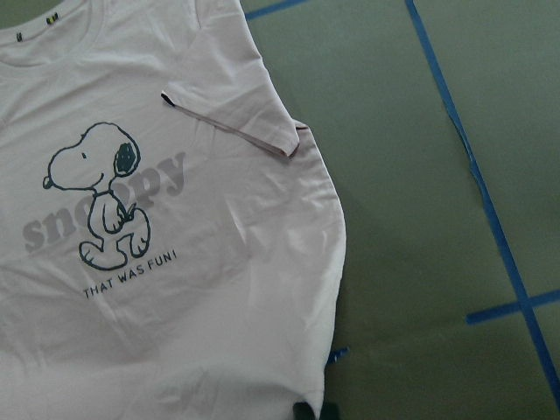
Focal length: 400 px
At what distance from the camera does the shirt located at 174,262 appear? Approx. 0.437 metres
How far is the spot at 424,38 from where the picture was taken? Approx. 0.461 metres
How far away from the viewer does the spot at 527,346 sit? Approx. 0.386 metres
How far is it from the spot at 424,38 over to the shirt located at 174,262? Approx. 0.376 metres
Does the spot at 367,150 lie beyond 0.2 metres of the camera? Yep
